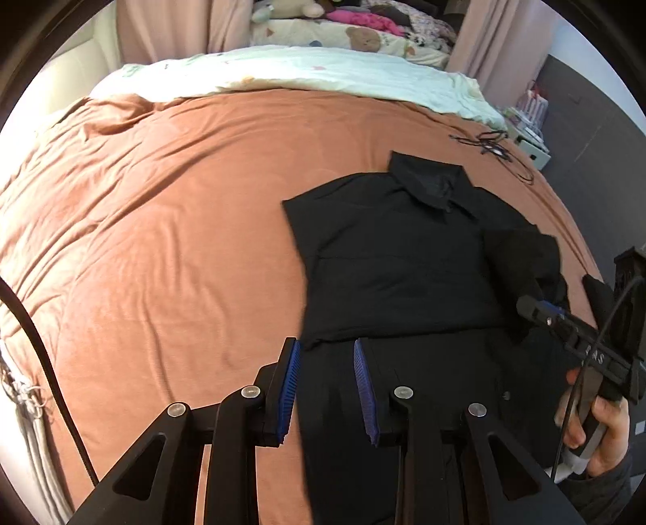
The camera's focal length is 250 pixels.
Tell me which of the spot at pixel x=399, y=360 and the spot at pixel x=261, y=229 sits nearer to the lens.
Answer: spot at pixel x=399, y=360
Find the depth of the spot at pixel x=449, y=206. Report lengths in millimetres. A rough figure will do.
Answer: 369
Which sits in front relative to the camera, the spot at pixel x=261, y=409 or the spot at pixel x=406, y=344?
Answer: spot at pixel x=261, y=409
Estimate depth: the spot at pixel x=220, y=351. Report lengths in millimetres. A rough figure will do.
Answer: 224
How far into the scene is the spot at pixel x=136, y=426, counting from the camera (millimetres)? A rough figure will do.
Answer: 165
